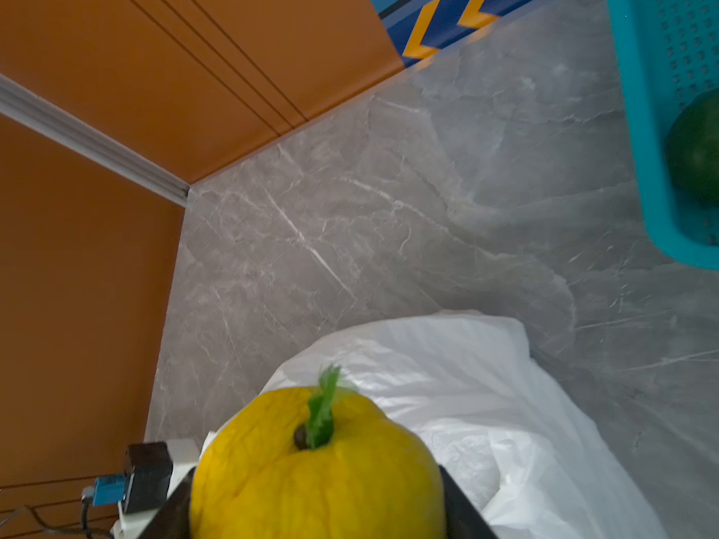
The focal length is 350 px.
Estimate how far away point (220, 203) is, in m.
0.76
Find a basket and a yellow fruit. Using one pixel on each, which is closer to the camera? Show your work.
Basket: at (700, 37), depth ≈ 31.7 cm
Yellow fruit: at (317, 526), depth ≈ 6.2 cm
Compare the depths: 6.2 < 31.7
Closer to the camera: yellow fruit
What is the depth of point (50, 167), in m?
0.69
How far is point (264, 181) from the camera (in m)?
0.68
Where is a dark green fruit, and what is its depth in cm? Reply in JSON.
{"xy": [710, 162], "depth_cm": 25.1}
